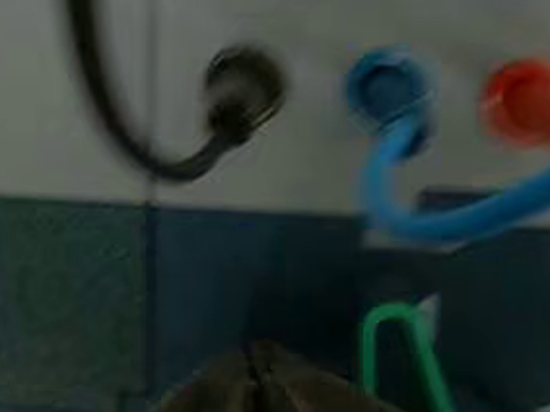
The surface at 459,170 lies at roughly 14.1 centimetres from the camera.
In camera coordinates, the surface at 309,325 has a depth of 14.9 centimetres.
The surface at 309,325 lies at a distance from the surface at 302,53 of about 4.8 centimetres.
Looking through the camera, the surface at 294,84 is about 13.8 centimetres away.
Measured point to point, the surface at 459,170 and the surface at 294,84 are 3.1 centimetres apart.
